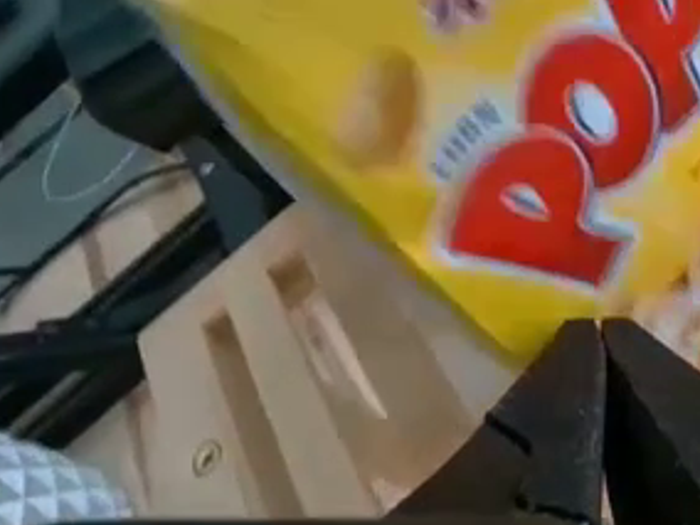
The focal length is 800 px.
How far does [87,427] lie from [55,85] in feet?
1.229

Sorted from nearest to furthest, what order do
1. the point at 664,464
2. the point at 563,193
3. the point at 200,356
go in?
the point at 664,464 < the point at 563,193 < the point at 200,356

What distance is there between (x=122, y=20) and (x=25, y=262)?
0.312 metres

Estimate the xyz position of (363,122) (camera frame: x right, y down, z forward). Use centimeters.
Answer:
(0.2, -1.4, 7.9)

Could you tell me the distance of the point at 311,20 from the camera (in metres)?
0.073

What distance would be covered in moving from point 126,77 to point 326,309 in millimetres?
229

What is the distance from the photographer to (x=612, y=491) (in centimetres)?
8.8

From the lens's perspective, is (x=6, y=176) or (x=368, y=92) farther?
(x=6, y=176)

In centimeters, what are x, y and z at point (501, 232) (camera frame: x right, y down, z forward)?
(1.8, -0.3, 9.2)

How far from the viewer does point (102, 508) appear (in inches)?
17.54

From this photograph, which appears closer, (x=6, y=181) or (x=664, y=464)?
(x=664, y=464)

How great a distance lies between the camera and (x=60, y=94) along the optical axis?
2.551 feet

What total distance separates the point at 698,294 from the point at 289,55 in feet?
0.250

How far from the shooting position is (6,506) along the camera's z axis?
399 mm

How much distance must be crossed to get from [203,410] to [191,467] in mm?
15

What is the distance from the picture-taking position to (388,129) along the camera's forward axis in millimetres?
81

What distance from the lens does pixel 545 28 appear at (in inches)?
3.13

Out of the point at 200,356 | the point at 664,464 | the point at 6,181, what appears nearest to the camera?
the point at 664,464

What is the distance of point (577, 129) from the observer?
0.289ft

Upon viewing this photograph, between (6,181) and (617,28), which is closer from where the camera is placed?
(617,28)

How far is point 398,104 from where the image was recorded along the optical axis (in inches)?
3.14

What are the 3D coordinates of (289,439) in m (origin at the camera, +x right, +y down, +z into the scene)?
(-0.013, 0.042, 0.202)

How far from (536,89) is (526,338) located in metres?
0.036
